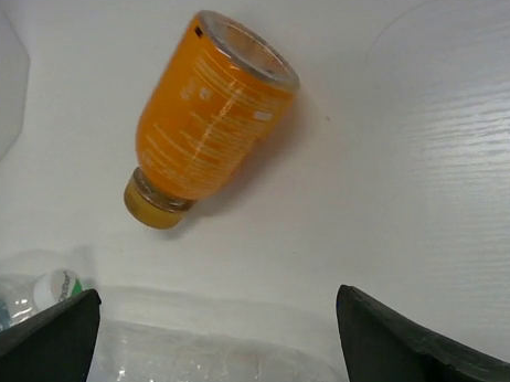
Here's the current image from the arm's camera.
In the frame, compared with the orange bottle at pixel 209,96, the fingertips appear lower.
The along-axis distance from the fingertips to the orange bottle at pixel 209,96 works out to 10.1 cm.
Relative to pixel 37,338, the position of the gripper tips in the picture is higher.
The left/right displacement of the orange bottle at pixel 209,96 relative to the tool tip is 0.5 cm left.
